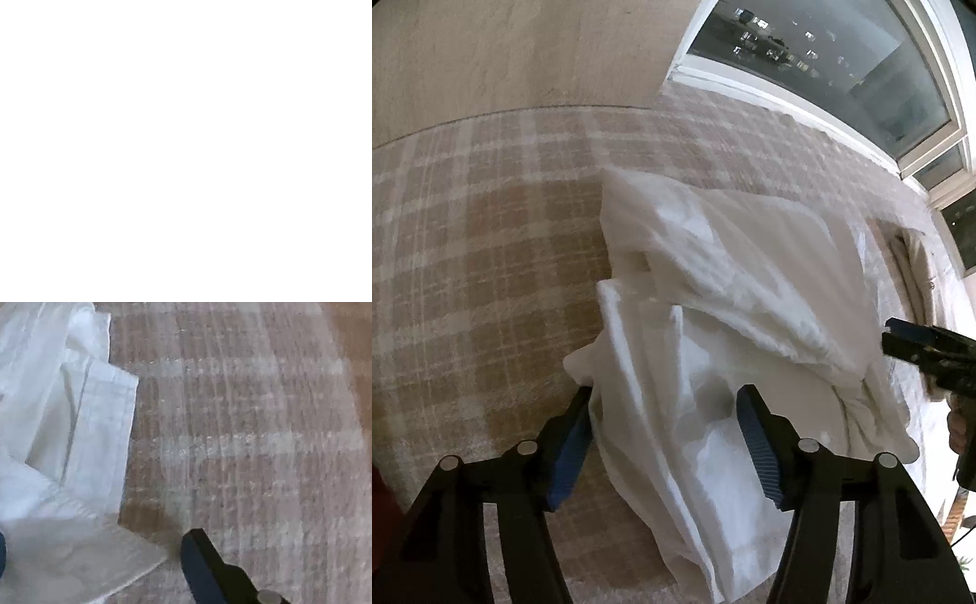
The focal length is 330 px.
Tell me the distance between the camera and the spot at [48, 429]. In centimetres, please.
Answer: about 12.4 centimeters
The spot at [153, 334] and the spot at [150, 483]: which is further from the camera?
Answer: the spot at [153, 334]
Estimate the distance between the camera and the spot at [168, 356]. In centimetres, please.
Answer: about 14.7 centimeters
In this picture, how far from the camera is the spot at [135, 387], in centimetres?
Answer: about 14.0 centimeters
